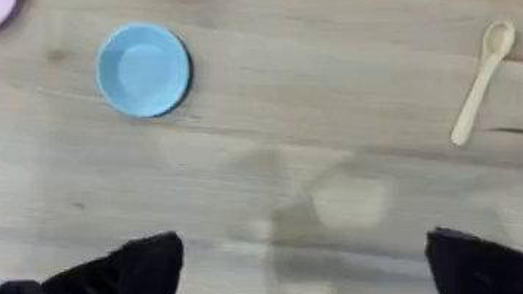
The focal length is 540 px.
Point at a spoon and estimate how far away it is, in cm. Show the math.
Location: (479, 81)
Opposite edges: (450, 139), (507, 21)
Span in pixels = √((507 - 450)² + (139 - 21)²) = 131 px
Physical span ≈ 10.9 cm
Depth = focal length × physical span / span in pixels = 540 × 10.9 / 131 = 44.9 cm
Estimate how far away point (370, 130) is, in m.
0.47
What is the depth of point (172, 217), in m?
0.47
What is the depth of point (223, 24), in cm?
46.4
